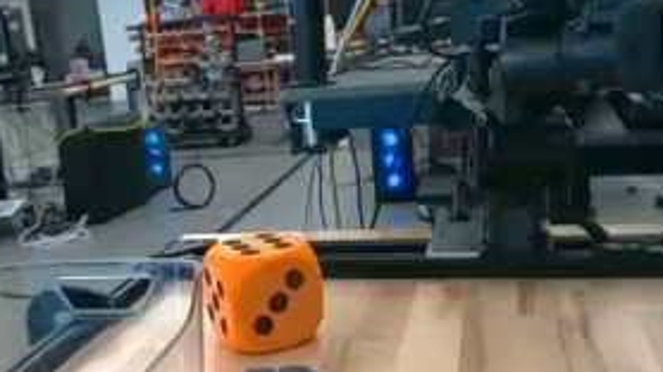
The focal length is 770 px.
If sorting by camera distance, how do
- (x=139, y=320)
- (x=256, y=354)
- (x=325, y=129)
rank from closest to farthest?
(x=256, y=354) → (x=139, y=320) → (x=325, y=129)

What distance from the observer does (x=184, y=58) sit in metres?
5.49

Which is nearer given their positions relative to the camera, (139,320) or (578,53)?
(578,53)

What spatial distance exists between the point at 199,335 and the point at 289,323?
79 millimetres

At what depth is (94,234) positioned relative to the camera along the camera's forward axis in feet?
14.55

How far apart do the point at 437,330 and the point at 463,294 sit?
0.282ft

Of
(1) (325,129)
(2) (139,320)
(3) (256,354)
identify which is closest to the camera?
(3) (256,354)

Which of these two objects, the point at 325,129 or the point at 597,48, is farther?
the point at 325,129

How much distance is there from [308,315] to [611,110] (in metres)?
0.72

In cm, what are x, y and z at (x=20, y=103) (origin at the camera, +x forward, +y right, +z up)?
(462.4, -192.8, 51.9)

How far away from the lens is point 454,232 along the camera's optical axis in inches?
31.78

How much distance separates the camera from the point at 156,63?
17.979ft

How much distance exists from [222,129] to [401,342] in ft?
16.74

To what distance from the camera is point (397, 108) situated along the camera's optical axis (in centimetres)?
113.5

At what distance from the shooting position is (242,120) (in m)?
5.60

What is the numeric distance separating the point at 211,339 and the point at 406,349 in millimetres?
164

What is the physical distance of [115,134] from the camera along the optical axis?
4899 millimetres

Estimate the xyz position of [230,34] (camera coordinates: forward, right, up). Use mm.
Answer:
(5508, -728, 1059)

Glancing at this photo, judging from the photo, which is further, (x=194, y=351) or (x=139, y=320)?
(x=139, y=320)

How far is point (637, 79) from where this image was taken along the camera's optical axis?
562 millimetres

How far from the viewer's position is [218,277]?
0.61 m

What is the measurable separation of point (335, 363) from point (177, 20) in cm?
518.7

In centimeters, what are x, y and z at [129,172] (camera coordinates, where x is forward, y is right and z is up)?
(500.8, -133.5, 9.0)
